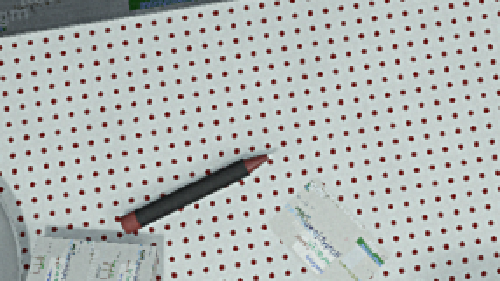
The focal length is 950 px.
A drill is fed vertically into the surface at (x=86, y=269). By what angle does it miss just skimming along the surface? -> 63 deg
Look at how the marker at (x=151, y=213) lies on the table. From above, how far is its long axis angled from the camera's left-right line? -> 25 deg
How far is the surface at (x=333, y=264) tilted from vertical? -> 90 deg
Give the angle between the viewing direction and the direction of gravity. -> 6 deg
